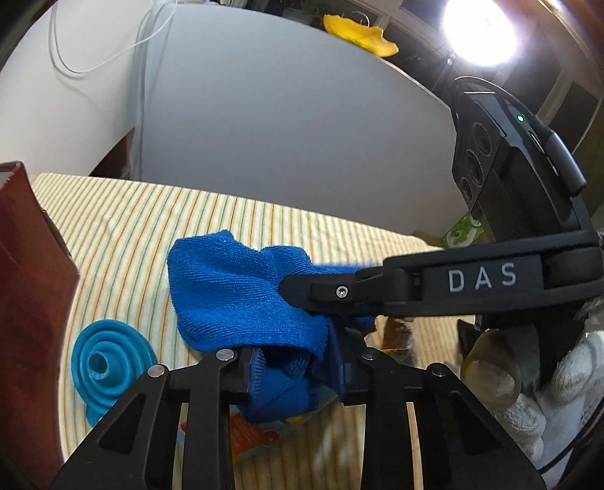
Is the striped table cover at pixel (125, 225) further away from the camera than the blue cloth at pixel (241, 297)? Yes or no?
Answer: yes
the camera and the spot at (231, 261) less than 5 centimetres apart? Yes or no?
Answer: no
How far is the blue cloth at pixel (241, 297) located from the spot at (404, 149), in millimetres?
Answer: about 618 millimetres
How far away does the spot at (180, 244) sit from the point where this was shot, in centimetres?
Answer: about 10.8 centimetres
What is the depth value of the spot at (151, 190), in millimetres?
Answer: about 174 millimetres
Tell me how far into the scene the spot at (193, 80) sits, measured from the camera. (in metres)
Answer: about 0.369 metres
